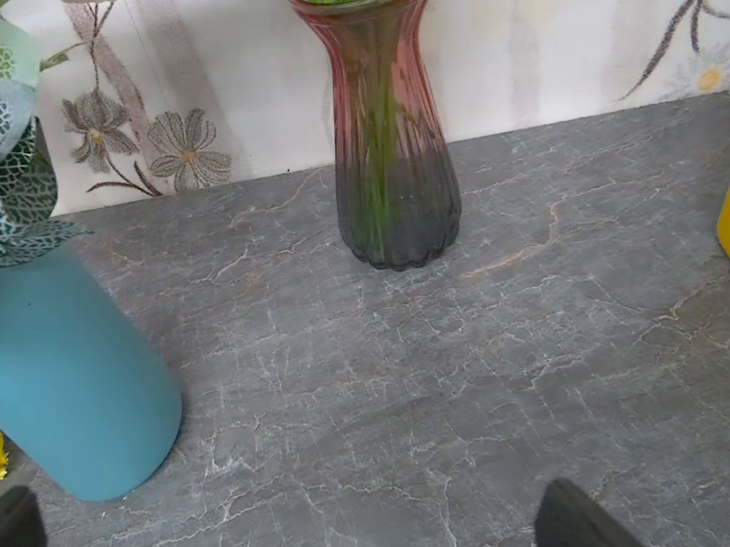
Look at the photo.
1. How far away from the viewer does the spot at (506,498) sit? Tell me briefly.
It's 0.320 metres away.
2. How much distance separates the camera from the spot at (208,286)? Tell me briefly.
0.471 metres from the camera.
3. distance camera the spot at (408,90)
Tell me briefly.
Maybe 0.353 metres.
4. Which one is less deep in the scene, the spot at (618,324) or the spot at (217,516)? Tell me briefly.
It looks like the spot at (217,516) is nearer.
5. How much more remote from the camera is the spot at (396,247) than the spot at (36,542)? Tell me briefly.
I'd say 0.330 metres.
